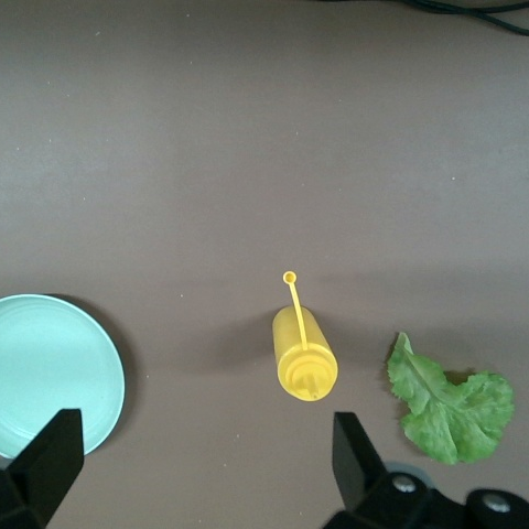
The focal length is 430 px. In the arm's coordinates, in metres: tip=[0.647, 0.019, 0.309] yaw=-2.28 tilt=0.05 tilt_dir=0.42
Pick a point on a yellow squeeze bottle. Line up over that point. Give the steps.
Yellow squeeze bottle: pixel (306, 364)
Going straight down, the gripper lands at: (240, 294)
Error right in the picture ≈ 0.056 m
Error up in the picture ≈ -0.031 m
Picture right, in the arm's axes = (cos(yaw), sin(yaw)) = (cos(-2.28), sin(-2.28)) = (-0.651, -0.759)
Picture up, in the arm's axes = (-sin(yaw), cos(yaw)) = (0.759, -0.651)
Move = error right × picture right + error up × picture up = 0.056 × (-0.651, -0.759) + (-0.031) × (0.759, -0.651) = (-0.060, -0.022) m
Target = tip + move = (0.647, 0.019) + (-0.060, -0.022) = (0.587, -0.003) m
Distance to move = √((-0.060)² + (-0.022)²) = 0.064 m
Already lined up (within 0.02 m)? 0.064 ≥ 0.02, so no
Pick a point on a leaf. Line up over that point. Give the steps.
Leaf: pixel (455, 423)
Going straight down, the gripper lands at: (240, 294)
Error right in the picture ≈ 0.238 m
Error up in the picture ≈ -0.148 m
Picture right, in the arm's axes = (cos(yaw), sin(yaw)) = (cos(-2.28), sin(-2.28)) = (-0.651, -0.759)
Picture up, in the arm's axes = (-sin(yaw), cos(yaw)) = (0.759, -0.651)
Move = error right × picture right + error up × picture up = 0.238 × (-0.651, -0.759) + (-0.148) × (0.759, -0.651) = (-0.267, -0.084) m
Target = tip + move = (0.647, 0.019) + (-0.267, -0.084) = (0.380, -0.065) m
Distance to move = √((-0.267)² + (-0.084)²) = 0.280 m
Already lined up (within 0.02 m)? 0.280 ≥ 0.02, so no
